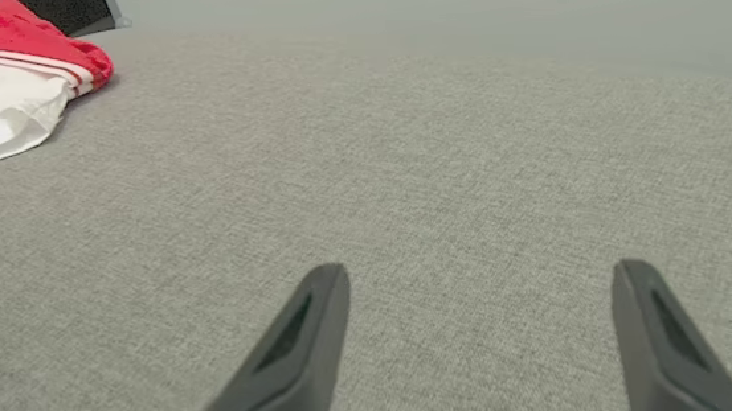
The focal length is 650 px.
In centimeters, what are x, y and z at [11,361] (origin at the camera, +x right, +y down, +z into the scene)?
(-10.7, 4.7, 22.0)

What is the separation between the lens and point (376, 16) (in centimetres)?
72.8

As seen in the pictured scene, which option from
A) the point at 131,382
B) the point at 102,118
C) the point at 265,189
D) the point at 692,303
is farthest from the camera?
the point at 102,118

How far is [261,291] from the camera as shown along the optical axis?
8.62 inches

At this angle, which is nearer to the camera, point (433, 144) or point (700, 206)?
point (700, 206)

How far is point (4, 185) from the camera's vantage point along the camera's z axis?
0.324 meters

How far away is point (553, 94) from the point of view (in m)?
0.302

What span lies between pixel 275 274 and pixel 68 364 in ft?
0.212

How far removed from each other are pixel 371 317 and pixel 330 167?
0.092 meters

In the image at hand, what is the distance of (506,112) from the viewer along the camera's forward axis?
289 millimetres

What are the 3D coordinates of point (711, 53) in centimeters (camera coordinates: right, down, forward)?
(29.7, -13.1, 52.9)

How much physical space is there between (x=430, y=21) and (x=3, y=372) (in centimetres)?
55.8

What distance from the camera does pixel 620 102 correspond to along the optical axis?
0.286 metres

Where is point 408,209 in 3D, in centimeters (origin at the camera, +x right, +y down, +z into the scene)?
(1.5, 0.2, 23.8)

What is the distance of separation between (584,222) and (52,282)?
0.607 feet

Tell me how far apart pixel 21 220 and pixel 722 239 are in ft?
0.877

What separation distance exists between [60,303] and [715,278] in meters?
0.210

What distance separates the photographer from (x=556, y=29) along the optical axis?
606 mm

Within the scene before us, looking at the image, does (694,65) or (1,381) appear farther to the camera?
(694,65)

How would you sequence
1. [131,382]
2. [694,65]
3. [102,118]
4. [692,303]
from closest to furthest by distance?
[692,303], [131,382], [102,118], [694,65]

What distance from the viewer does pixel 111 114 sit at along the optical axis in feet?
1.215

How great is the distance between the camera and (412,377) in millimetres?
176

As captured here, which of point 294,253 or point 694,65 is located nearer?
point 294,253
